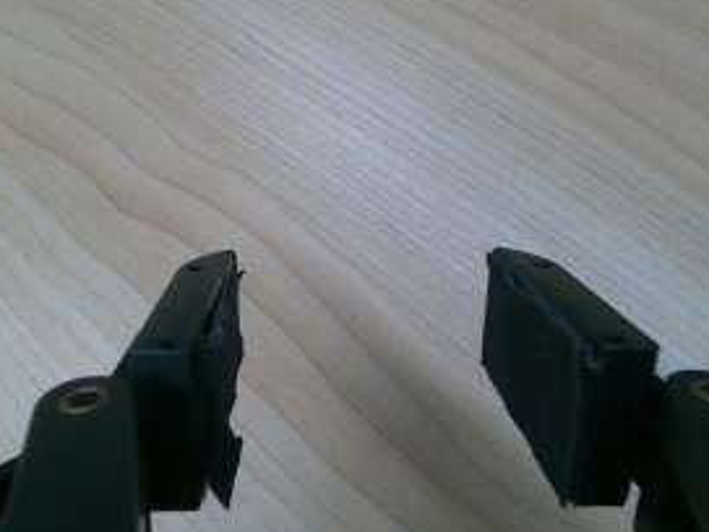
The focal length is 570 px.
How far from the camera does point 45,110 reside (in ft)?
0.60

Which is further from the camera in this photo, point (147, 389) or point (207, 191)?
point (207, 191)

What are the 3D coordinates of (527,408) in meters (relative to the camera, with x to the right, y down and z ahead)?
(0.026, 0.022, 0.089)

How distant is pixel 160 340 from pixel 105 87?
5.78 inches

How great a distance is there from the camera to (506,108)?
17.0 cm

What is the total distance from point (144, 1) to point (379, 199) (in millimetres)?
118

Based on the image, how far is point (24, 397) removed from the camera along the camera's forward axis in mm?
148

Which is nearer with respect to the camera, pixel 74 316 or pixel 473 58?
pixel 74 316

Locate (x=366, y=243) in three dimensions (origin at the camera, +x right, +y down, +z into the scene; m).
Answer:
(0.003, -0.006, 0.158)

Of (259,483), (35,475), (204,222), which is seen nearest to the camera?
(35,475)

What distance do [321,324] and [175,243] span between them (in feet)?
0.16

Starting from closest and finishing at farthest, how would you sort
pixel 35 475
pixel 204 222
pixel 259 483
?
pixel 35 475 < pixel 259 483 < pixel 204 222

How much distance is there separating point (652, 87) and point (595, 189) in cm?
3.8

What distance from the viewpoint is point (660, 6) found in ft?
0.59

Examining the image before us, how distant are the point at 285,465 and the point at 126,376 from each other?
79 mm

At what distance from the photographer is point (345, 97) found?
176 mm

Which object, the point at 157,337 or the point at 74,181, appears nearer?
the point at 157,337

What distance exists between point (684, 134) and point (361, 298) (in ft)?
0.33

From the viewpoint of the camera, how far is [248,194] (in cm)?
16.6

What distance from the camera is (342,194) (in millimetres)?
164

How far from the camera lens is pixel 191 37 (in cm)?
19.0

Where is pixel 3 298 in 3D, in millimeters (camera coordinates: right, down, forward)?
(-104, 10, 159)

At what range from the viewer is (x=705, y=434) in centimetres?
6.4
